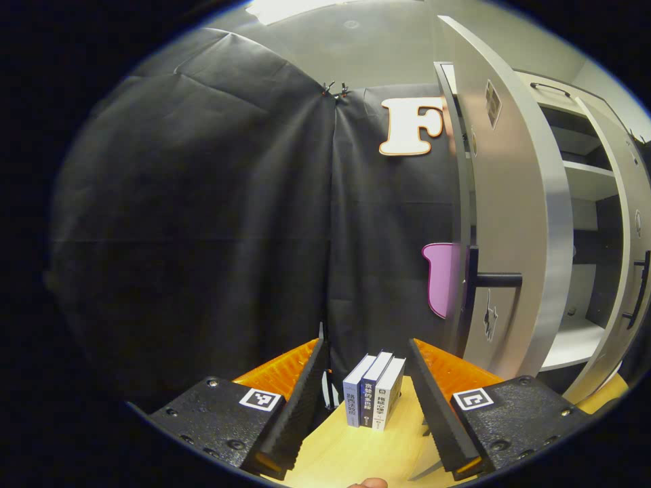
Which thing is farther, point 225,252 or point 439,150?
point 439,150

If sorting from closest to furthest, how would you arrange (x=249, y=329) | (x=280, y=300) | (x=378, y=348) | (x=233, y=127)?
(x=233, y=127)
(x=249, y=329)
(x=280, y=300)
(x=378, y=348)

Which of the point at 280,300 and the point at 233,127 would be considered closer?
the point at 233,127

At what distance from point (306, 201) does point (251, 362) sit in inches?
19.90

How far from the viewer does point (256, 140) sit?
43.0 cm

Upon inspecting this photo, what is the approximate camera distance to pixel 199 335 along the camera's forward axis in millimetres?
330

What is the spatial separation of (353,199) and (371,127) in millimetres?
333

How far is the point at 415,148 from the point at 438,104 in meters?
0.241

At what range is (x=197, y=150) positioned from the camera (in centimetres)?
31.1

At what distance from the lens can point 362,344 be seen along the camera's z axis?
0.753m

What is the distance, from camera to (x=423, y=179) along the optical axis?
0.615m

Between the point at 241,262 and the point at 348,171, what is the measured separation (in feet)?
1.694

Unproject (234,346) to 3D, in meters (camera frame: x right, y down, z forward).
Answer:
(-0.206, 0.244, 0.390)

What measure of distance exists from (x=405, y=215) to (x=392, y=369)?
21.21 inches

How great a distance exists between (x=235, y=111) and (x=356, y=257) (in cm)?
61.8

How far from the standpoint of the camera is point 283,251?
21.26 inches

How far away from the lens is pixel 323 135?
0.678m

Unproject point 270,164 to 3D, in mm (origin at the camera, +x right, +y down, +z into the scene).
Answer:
(-138, -214, 480)

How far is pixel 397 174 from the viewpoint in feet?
2.172

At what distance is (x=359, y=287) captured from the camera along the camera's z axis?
0.737 meters

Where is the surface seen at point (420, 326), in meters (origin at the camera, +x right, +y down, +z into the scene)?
(0.326, 0.336, 0.662)

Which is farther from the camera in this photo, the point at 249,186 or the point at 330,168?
the point at 330,168

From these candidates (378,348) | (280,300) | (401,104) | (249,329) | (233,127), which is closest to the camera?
(233,127)
